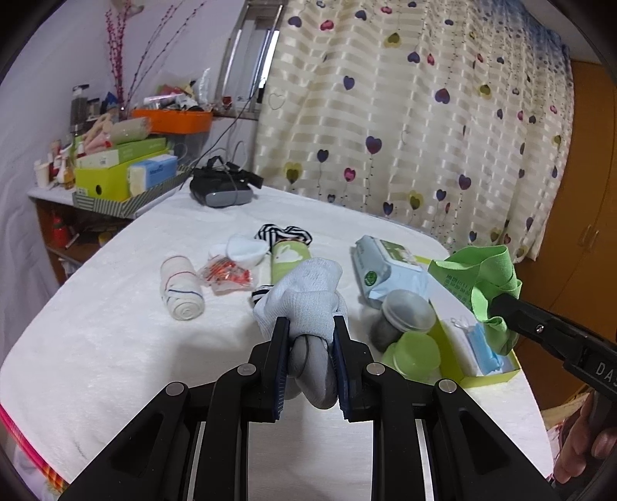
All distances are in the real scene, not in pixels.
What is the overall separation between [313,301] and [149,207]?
0.529 meters

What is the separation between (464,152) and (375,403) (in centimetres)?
101.9

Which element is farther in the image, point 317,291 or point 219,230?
point 219,230

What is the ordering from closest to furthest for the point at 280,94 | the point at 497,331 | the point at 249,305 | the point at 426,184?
the point at 497,331
the point at 249,305
the point at 280,94
the point at 426,184

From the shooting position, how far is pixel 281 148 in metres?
0.687

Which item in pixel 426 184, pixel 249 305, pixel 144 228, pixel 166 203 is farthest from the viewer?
pixel 426 184

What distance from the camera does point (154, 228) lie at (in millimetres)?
363

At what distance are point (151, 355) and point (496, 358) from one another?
0.434m

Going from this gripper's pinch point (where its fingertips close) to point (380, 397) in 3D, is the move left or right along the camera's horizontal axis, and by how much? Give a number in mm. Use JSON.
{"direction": "right", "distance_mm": 23}

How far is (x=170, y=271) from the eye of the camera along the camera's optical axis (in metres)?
0.236

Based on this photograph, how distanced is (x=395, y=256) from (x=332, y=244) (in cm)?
15.6

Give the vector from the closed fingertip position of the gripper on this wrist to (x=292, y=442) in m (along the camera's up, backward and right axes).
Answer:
(-0.120, -0.030, -0.013)

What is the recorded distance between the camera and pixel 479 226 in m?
0.840

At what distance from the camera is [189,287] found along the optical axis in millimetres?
229

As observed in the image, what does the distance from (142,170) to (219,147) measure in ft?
1.403

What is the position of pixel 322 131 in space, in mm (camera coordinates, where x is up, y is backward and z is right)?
(415, -678, 48)

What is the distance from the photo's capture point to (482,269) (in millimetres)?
108

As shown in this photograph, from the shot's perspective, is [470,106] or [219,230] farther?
[470,106]

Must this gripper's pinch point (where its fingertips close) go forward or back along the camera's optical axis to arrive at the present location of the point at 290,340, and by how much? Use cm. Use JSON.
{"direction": "back", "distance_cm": 2.7}

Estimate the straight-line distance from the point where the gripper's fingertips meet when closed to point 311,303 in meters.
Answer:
0.026

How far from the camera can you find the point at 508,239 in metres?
0.804

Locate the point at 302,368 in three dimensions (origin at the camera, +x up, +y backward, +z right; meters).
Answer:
(-0.045, -0.093, -0.002)

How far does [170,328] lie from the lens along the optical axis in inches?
8.77

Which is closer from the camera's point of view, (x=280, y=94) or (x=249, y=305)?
(x=249, y=305)

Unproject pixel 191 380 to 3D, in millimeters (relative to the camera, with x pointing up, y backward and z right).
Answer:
(-111, -184, -109)

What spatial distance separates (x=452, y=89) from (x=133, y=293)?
1.014 metres

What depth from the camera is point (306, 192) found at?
785 mm
